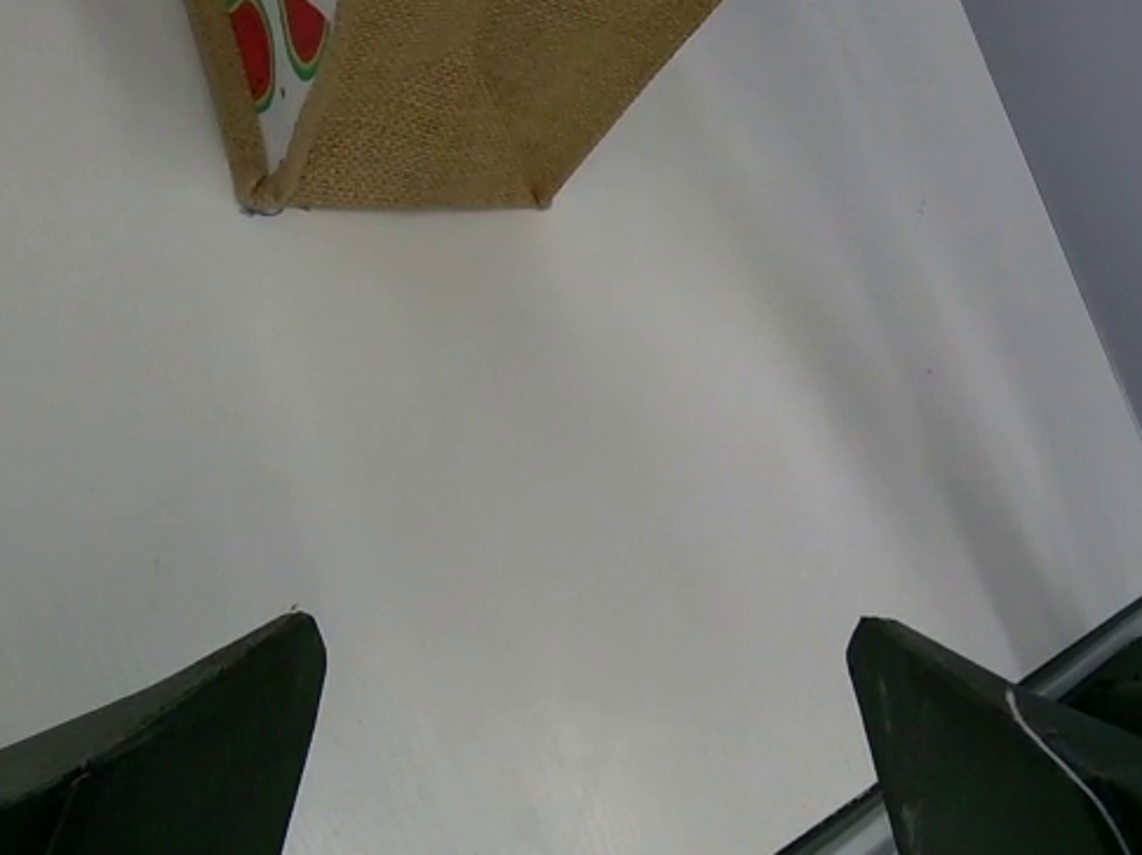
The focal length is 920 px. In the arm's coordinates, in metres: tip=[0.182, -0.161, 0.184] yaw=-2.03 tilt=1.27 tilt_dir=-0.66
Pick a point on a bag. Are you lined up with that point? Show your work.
Bag: at (381, 81)
Spot straight below the gripper: (288, 741)
Gap right in the image ~ -0.016 m (measured parallel to the ground, though from here the point appears right of the landing spot)
Gap up in the image ~ 0.203 m
Image right, in the arm's axes = (cos(yaw), sin(yaw)) = (cos(-2.03), sin(-2.03)) = (-0.443, -0.896)
Image up, in the arm's axes = (-sin(yaw), cos(yaw)) = (0.896, -0.443)
Move = gap right * image right + gap up * image up = -0.016 * (-0.443, -0.896) + 0.203 * (0.896, -0.443) = (0.189, -0.076) m
Goal = tip + move = (0.182, -0.161) + (0.189, -0.076) = (0.371, -0.237) m
Distance to move = sqrt(0.189**2 + (-0.076)**2) = 0.204 m
Lined up (within 0.02 m)? 0.204 >= 0.02, so no
